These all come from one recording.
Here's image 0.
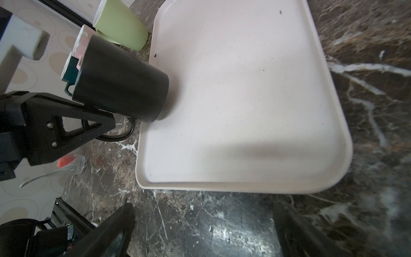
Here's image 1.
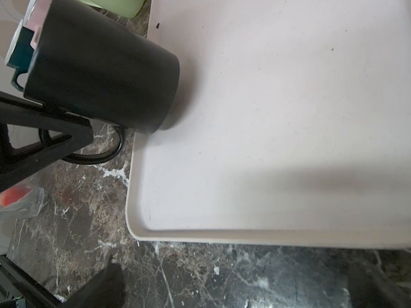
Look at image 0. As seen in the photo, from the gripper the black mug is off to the left.
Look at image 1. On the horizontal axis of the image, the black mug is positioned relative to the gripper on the left.
